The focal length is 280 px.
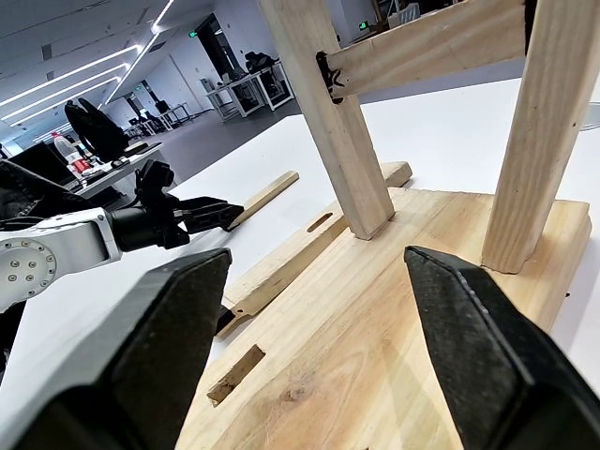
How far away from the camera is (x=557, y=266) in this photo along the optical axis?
13.4 cm

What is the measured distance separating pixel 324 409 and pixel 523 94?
0.15 metres

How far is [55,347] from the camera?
355mm

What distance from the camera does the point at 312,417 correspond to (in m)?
0.13

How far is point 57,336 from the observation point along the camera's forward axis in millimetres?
375

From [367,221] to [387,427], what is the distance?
5.09 inches

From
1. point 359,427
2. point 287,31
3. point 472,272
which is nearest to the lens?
point 472,272

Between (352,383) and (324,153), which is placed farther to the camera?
(324,153)

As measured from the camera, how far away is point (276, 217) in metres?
0.37

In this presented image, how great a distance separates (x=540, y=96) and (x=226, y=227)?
1.170ft

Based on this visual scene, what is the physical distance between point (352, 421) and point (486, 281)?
0.09 meters

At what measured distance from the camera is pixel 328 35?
0.17 meters

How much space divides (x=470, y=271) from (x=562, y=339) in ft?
0.36

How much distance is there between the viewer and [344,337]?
0.509 ft

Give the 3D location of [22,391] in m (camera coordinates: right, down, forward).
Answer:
(-0.320, 0.170, 0.311)

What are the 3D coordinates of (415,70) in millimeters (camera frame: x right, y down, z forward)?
(53, -82, 140)

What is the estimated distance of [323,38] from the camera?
0.17 metres

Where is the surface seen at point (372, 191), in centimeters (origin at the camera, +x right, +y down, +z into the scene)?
(4.7, -3.5, 20.7)

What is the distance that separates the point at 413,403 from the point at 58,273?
0.34 metres

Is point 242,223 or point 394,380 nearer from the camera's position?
point 394,380

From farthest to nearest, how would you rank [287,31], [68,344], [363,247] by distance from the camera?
[68,344], [363,247], [287,31]

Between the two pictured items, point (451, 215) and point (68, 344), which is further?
point (68, 344)

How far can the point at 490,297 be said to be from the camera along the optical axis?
6.3 cm
